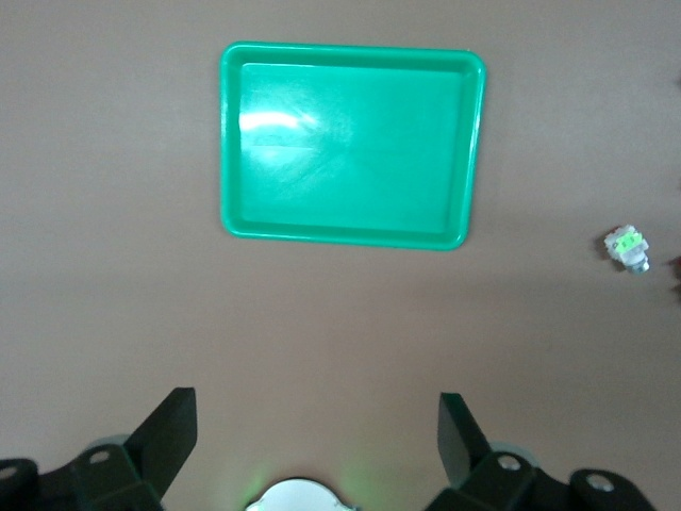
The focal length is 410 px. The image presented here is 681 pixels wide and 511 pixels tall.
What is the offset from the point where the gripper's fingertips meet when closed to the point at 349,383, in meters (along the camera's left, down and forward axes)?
(-0.019, 0.131, 0.479)

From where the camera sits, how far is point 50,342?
653 mm

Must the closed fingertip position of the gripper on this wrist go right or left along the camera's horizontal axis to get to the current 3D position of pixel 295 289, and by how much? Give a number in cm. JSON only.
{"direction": "left", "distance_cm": 6.2}

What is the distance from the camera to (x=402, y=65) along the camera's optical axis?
527 millimetres

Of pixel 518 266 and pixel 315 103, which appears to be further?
pixel 518 266

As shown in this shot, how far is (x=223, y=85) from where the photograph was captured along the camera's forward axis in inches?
21.08

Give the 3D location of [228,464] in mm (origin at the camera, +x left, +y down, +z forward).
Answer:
(195, 344, 690)

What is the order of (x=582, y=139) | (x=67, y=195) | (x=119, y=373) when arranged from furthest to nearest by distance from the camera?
(x=119, y=373) → (x=67, y=195) → (x=582, y=139)

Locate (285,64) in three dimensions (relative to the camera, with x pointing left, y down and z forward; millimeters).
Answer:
(77, -258, 541)

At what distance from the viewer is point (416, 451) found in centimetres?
66.5

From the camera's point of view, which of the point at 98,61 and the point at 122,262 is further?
the point at 122,262

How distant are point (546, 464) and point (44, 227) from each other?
862 millimetres

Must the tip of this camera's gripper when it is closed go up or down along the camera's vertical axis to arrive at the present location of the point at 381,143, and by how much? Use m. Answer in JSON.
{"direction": "up", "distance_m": 0.220}

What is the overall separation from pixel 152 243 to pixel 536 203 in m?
0.553

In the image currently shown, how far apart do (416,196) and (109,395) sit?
0.585 m

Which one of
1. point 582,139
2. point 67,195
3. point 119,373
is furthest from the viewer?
point 119,373

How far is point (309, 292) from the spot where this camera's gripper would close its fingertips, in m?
0.450

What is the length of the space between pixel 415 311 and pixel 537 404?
0.246 metres

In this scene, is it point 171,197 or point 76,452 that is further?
point 76,452

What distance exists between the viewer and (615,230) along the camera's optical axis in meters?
0.570

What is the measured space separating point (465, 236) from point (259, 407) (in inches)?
16.40

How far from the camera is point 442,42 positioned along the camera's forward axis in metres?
0.526

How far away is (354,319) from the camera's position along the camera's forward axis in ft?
2.030

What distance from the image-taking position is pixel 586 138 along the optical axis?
545 mm

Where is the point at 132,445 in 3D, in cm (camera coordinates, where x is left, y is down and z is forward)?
(6.0, 5.2, 11.5)

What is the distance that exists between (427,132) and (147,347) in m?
0.531

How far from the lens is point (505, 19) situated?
1.693 ft
